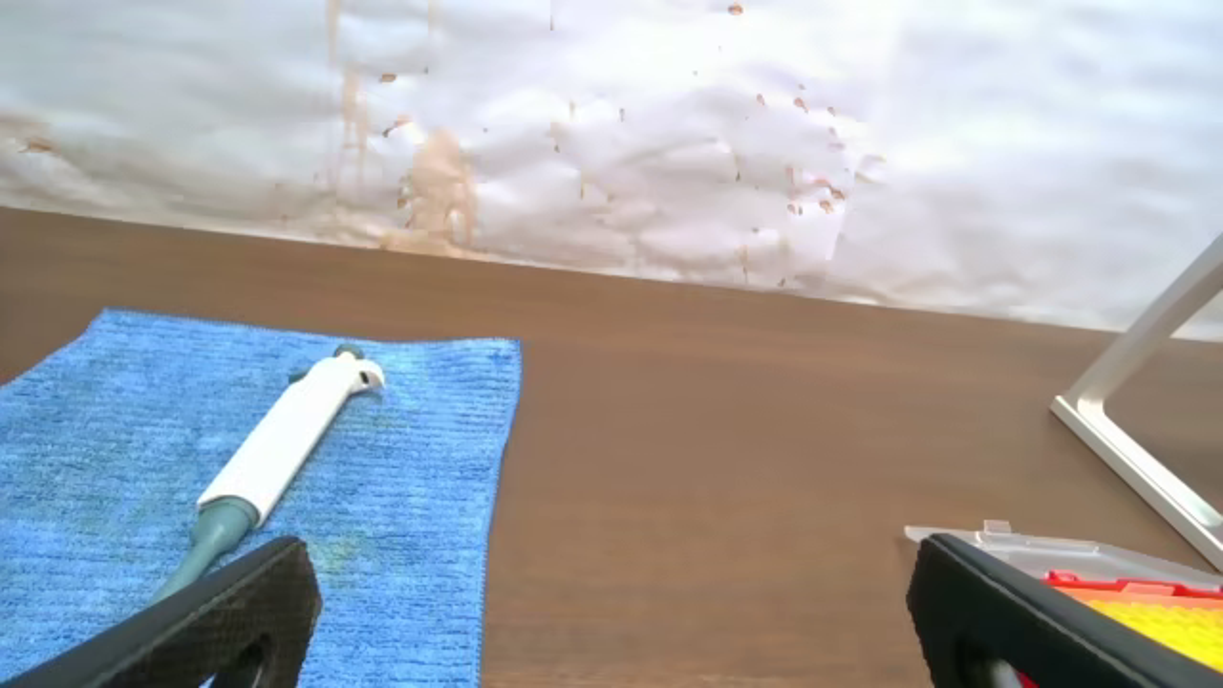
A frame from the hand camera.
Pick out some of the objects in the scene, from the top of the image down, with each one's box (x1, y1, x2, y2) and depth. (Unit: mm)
white metal stand: [1051, 237, 1223, 571]; 476 mm
blue cloth: [0, 312, 522, 686]; 330 mm
white electronic pipette: [155, 346, 384, 602]; 287 mm

